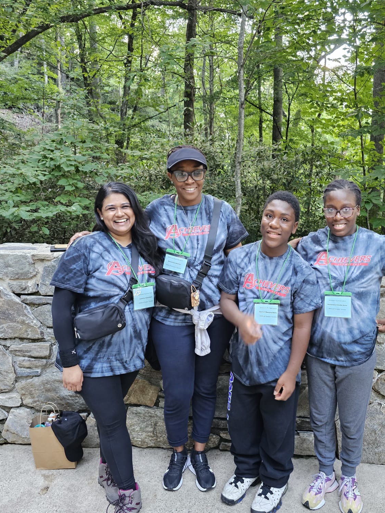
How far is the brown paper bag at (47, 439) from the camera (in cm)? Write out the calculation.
Edge pixels: (39, 412), (74, 468)
True size ≈ 39.8 cm
Size in pixels = √((74 − 39)² + (468 − 412)²) = 66 px
Focal length ≈ 380 px
Distance from the camera = focal length × true size ÷ size in pixels = 380 × 39.8 ÷ 66 = 229.2 cm
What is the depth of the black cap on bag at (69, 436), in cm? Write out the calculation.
Edge pixels: (60, 412), (82, 455)
True size ≈ 29.6 cm
Size in pixels = √((82 − 60)² + (455 − 412)²) = 48 px
Distance from the camera = focal length × true size ÷ size in pixels = 380 × 29.6 ÷ 48 = 234.3 cm
